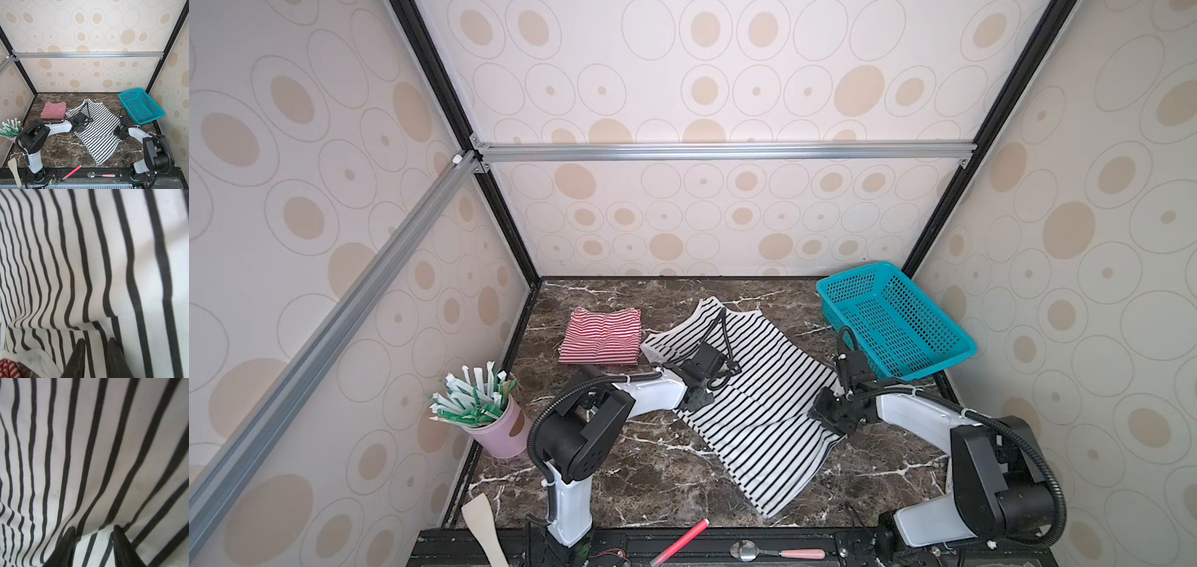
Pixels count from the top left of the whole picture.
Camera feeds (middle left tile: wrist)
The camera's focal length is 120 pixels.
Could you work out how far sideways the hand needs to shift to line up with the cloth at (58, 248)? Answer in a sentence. Relative to the jaws, the side-to-side position of the cloth at (58, 248) is 1.4 in to the left.
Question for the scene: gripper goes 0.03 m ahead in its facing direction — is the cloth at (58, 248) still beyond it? Yes.
